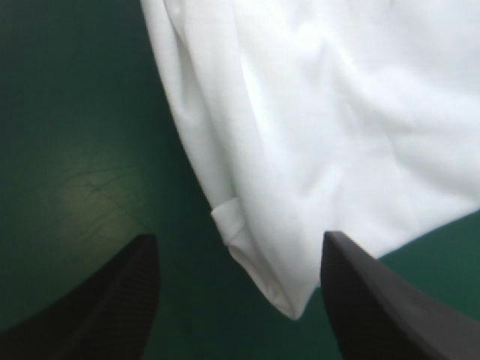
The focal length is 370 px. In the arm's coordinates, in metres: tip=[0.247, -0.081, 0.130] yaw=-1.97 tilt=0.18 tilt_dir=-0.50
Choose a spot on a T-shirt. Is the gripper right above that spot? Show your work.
T-shirt: pixel (327, 114)
Spot straight below the gripper: (239, 227)
Offset right in the image ≈ 0.040 m
Offset up in the image ≈ 0.043 m
Image right, in the arm's axes = (cos(yaw), sin(yaw)) = (cos(-1.97), sin(-1.97)) = (-0.389, -0.921)
Image up, in the arm's axes = (-sin(yaw), cos(yaw)) = (0.921, -0.389)
Move = offset right × image right + offset up × image up = 0.040 × (-0.389, -0.921) + 0.043 × (0.921, -0.389) = (0.024, -0.054) m
Target = tip + move = (0.247, -0.081) + (0.024, -0.054) = (0.271, -0.135) m
Distance to move = √(0.024² + (-0.054)²) = 0.059 m
Lined up (within 0.02 m)? 0.059 ≥ 0.02, so no
